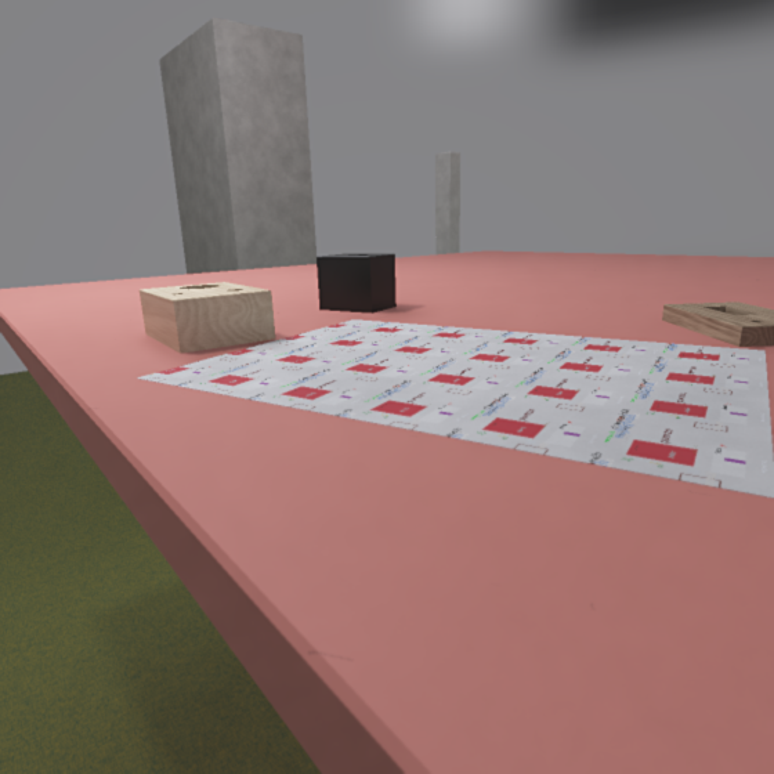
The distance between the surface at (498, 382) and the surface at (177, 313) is 22 centimetres.
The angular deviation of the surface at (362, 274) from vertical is 0 degrees.
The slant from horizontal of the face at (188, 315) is 90 degrees.
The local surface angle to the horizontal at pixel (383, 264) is 90 degrees.
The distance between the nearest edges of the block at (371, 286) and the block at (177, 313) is 10 centimetres.
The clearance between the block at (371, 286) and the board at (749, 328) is 24 centimetres.
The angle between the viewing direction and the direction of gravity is 74 degrees.
